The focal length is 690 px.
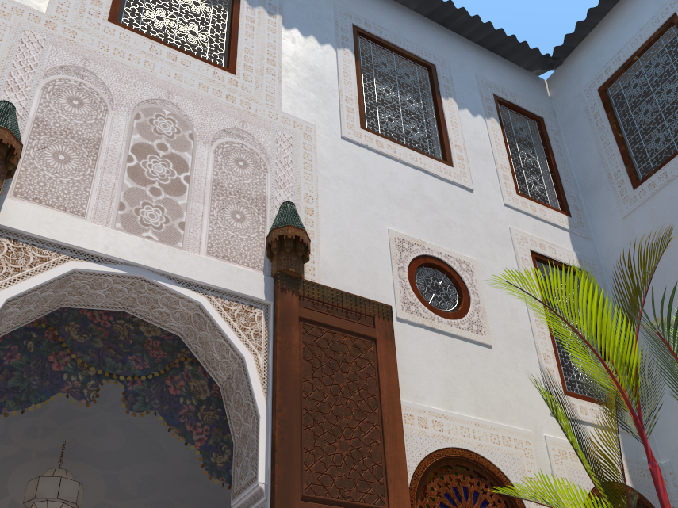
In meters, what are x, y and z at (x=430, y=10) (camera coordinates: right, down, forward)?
(0.64, -1.70, 5.22)

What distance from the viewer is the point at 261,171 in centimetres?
336

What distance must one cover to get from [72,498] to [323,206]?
6.26 feet

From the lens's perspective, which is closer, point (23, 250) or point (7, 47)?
point (23, 250)

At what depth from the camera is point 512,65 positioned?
5.50 meters

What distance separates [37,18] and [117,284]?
135cm

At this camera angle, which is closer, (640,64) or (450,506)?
(450,506)

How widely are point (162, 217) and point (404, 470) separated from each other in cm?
142

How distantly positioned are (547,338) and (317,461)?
1.76 m

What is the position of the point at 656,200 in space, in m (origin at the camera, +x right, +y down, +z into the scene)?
(1.89, -0.31, 4.27)

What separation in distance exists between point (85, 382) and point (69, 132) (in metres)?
1.04

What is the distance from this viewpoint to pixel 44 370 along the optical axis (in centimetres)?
255

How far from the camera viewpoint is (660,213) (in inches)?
166

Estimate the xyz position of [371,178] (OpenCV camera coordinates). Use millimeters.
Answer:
(172, -392, 3781)

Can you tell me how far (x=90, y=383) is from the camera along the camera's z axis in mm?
2593

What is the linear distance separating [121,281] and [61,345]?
0.34 metres

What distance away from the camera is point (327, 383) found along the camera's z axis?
8.93ft

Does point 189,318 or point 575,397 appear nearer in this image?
point 189,318

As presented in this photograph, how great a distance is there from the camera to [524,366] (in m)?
3.51

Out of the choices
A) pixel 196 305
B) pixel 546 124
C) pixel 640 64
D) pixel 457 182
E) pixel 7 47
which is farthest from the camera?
pixel 546 124

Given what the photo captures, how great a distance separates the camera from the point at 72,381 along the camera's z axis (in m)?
2.57

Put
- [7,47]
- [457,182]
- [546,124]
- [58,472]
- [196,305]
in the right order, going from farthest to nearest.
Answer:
1. [546,124]
2. [457,182]
3. [58,472]
4. [7,47]
5. [196,305]

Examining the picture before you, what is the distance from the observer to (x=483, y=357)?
3.39 m
